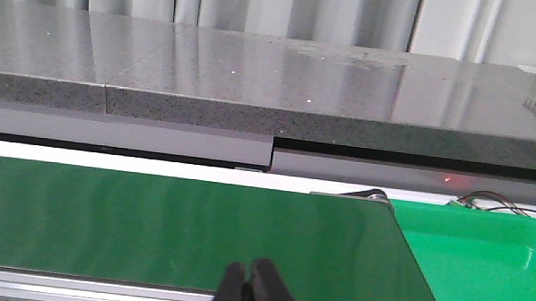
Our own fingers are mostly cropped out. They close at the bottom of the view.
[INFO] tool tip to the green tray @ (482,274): 41.7 cm
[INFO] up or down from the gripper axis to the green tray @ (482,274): down
